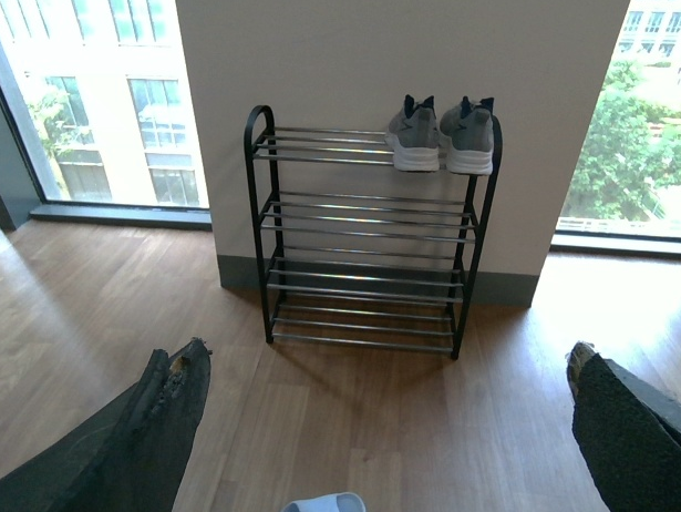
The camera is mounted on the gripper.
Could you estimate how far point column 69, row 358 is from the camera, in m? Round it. Approximately 1.05 metres.
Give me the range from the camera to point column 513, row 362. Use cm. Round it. Approximately 102 centimetres.
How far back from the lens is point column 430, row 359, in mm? Approximately 1033 millimetres.
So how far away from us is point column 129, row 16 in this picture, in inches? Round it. Approximately 51 inches.
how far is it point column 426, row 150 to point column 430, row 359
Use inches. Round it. Approximately 19 inches.
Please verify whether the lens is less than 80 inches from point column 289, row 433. Yes.
